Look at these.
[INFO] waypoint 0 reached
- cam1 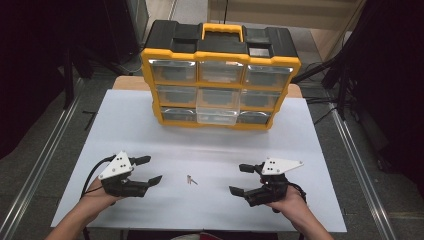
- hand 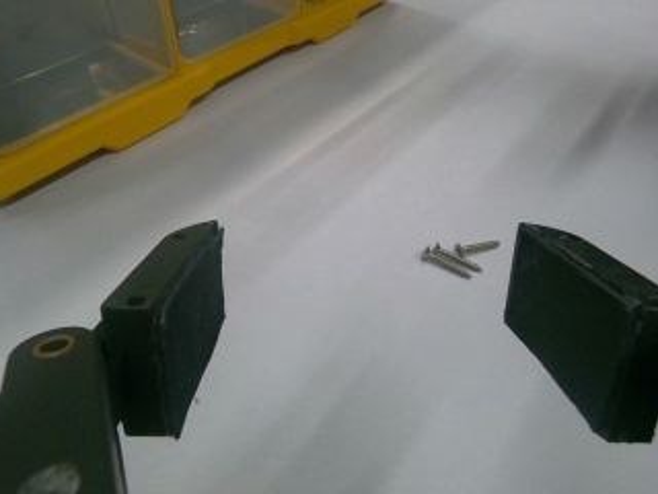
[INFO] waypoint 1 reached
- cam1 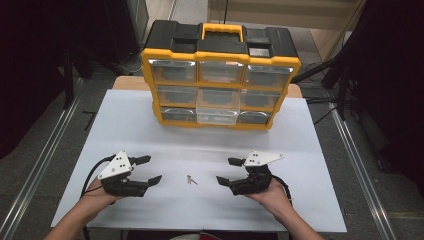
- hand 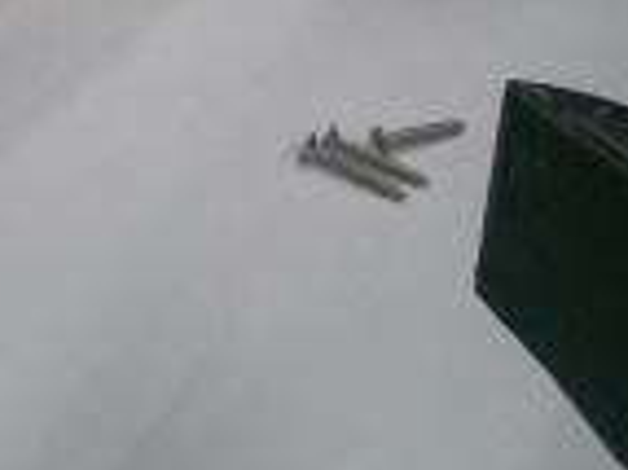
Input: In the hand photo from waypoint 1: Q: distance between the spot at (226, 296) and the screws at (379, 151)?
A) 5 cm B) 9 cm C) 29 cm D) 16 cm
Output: A
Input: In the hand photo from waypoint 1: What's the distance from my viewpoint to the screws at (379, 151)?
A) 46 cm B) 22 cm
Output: B
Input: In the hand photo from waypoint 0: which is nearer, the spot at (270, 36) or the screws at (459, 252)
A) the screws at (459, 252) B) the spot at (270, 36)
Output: A
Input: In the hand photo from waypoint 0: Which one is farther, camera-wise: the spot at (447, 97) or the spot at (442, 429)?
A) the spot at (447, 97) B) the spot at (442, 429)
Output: A
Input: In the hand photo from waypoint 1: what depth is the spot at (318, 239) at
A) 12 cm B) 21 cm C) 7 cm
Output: B
